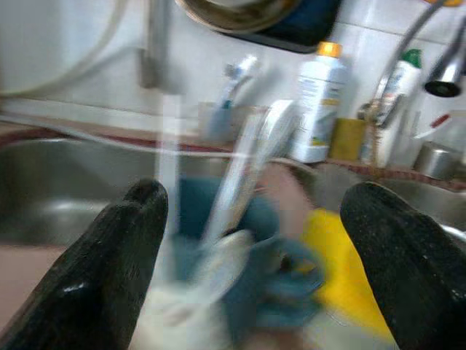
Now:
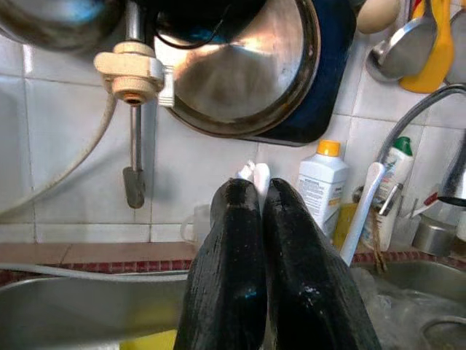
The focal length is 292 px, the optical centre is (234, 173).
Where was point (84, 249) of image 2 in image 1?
[106, 128]
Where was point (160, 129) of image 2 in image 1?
[173, 24]
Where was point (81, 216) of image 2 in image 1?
[105, 101]
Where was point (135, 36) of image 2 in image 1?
out of view
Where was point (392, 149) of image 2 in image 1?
[399, 62]
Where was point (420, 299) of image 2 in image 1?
hidden
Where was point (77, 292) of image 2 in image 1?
[96, 155]
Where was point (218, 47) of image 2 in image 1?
out of view
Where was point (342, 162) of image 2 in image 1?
[341, 65]
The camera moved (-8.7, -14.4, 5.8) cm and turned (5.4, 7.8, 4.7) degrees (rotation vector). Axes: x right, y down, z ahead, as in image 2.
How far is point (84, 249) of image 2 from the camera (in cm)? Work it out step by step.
Match in image 1: (106, 128)
Lens distortion: small
Corrected for the turn = (106, 128) rotated by (-5.4, -7.8, -4.7) degrees = (54, 167)
Disparity in y = 167 - 249 = -82 px
Pixels from centre = 167 - 173 = -6 px
Depth = (focal length * move down - pixels from centre * move ahead) / disparity = (292 * (-14.4) - (-6) * 5.8) / (-82) = (-4204.8 - (-34.8)) / (-82) = -4170 / (-82) = 50.9 cm
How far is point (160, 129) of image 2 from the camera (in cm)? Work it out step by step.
Match in image 1: (173, 24)
Lens distortion: small
Corrected for the turn = (173, 24) rotated by (-5.4, -7.8, -4.7) degrees = (123, 59)
Disparity in y = 59 - 129 = -70 px
Pixels from centre = 59 - 173 = -114 px
Depth = (focal length * move down - pixels from centre * move ahead) / disparity = (292 * (-14.4) - (-114) * 5.8) / (-70) = (-4204.8 - (-661.2)) / (-70) = -3543.6 / (-70) = 50.6 cm
